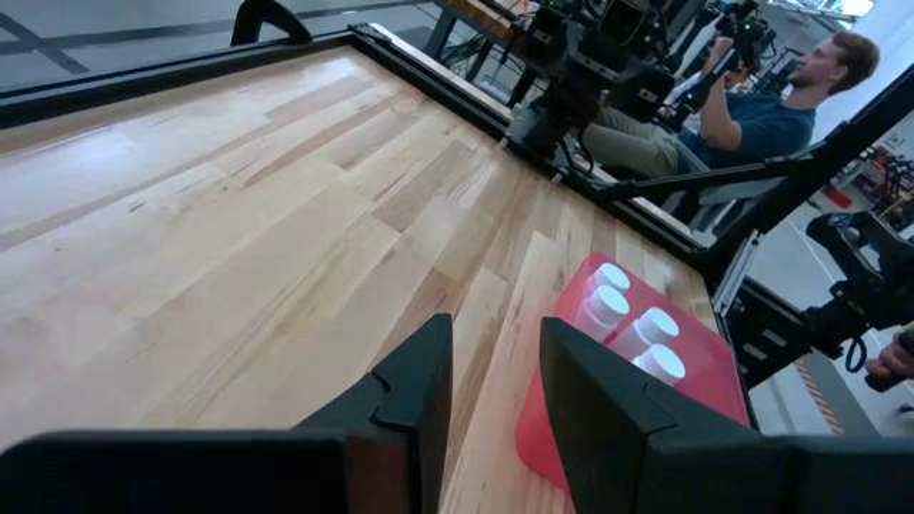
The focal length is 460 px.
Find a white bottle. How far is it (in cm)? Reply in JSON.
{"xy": [601, 311], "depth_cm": 43.2}
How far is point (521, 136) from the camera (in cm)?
78.0
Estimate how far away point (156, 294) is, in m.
0.30
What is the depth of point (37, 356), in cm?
24.5
